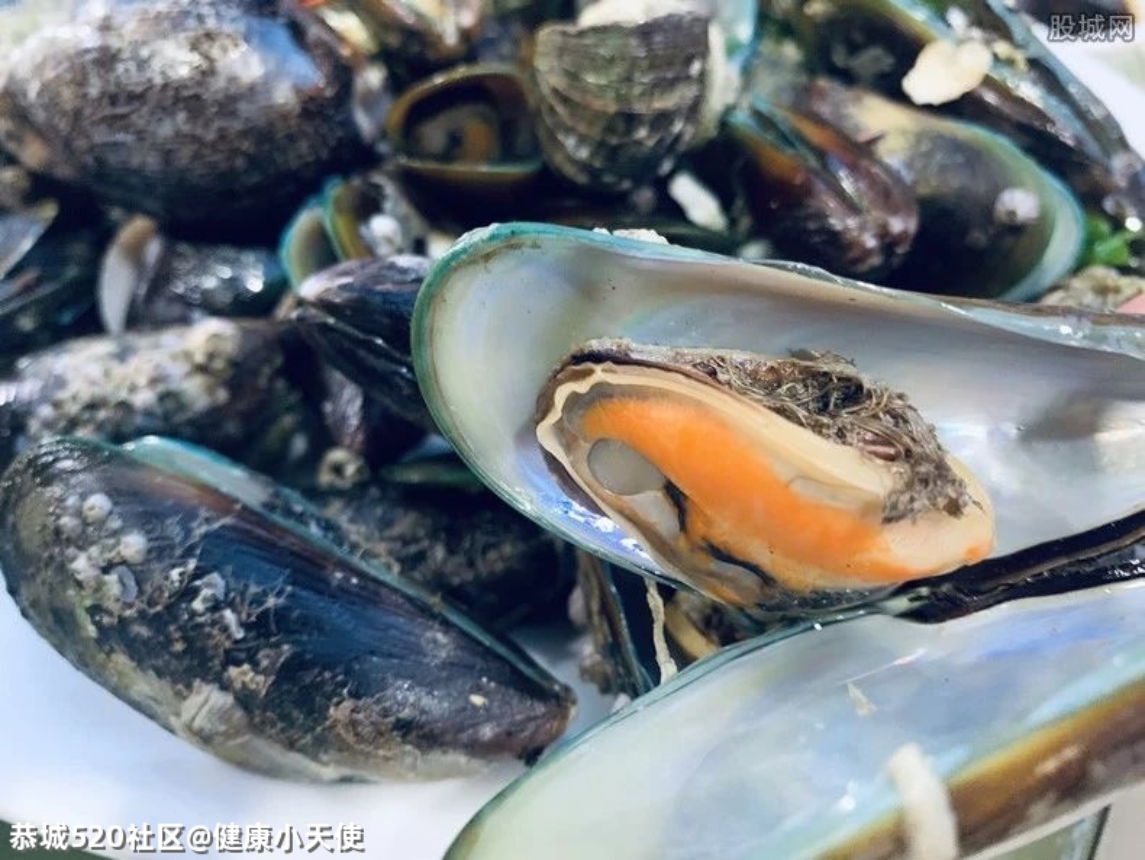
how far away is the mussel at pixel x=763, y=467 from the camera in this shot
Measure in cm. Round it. 16 cm
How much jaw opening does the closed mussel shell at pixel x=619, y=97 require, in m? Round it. 0.03 m
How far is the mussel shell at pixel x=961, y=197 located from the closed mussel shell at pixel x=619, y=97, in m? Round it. 0.05 m
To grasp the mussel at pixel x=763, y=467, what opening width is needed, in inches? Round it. 1 in
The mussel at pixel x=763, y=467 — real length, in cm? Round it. 5 cm
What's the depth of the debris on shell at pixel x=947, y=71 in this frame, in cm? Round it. 23 cm
